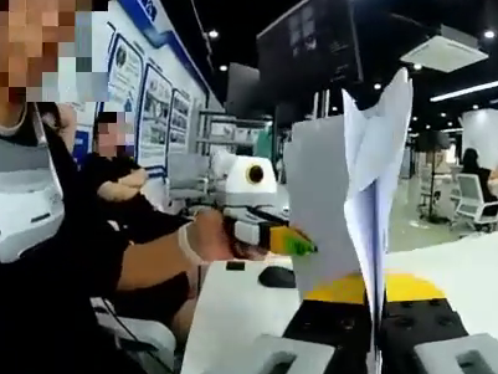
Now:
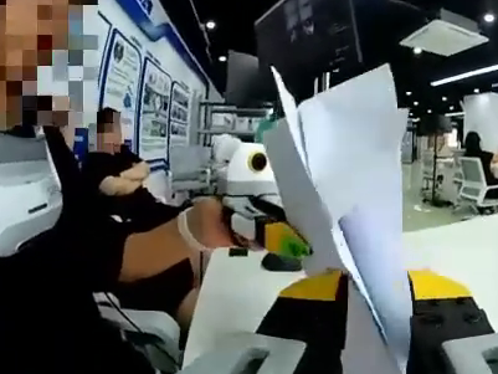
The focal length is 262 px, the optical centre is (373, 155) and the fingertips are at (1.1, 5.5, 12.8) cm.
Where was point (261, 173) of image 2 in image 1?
[259, 185]
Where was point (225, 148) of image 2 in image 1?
[223, 162]
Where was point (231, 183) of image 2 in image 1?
[230, 194]
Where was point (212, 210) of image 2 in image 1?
[213, 221]
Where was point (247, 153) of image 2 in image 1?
[245, 166]
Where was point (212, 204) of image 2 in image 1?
[213, 215]
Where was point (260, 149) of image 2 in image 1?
[257, 162]
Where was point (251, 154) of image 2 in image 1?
[249, 167]
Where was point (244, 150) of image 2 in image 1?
[241, 164]
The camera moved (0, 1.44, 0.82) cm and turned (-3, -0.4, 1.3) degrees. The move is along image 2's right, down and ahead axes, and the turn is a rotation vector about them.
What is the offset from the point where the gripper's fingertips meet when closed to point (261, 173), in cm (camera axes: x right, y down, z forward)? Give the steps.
Match in image 1: (259, 185)
Lens distortion: too large to triangulate
Depth by eye ~ 29.6 cm
Right of the camera ~ -13.6 cm
Down from the camera ~ 2.2 cm
From the fingertips = (right, down, depth) - fingertips = (-13.6, 2.2, 29.6) - (1.1, 5.5, 12.8) = (-14.7, -3.3, 16.8) cm
Would closing now pinch that exact spot? no
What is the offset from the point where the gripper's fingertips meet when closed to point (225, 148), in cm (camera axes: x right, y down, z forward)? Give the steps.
Match in image 1: (223, 162)
Lens distortion: too large to triangulate
Depth by eye ~ 28.2 cm
Right of the camera ~ -18.0 cm
Down from the camera ~ -0.8 cm
From the fingertips = (right, down, depth) - fingertips = (-18.0, -0.8, 28.2) - (1.1, 5.5, 12.8) = (-19.1, -6.3, 15.4) cm
Would closing now pinch that exact spot? no
